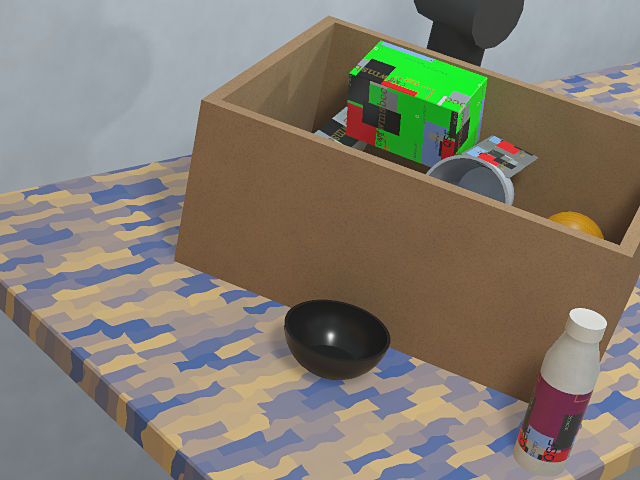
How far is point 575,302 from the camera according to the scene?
115.2cm

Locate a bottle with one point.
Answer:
[561, 395]

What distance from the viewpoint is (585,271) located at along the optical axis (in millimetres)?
1137

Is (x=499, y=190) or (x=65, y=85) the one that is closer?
(x=499, y=190)

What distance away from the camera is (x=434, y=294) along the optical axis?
1.20 metres

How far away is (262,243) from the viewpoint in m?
1.25

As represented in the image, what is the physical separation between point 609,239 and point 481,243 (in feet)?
1.02

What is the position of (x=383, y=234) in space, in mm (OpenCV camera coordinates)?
(56, -5, 1199)

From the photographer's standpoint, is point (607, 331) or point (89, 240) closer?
point (607, 331)

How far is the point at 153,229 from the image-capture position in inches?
52.85

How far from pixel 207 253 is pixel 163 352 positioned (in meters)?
0.14

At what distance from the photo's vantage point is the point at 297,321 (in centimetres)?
120.5

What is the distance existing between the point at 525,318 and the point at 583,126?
29.7 centimetres

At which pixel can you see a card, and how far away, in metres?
(502, 155), 1.358 metres

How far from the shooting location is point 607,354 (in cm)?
130.7

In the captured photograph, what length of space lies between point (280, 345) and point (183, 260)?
0.480 feet

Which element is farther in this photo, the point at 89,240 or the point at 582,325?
the point at 89,240

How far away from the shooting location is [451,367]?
1.23m

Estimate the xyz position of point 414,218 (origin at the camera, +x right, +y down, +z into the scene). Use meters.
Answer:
(0.082, -0.019, 1.180)
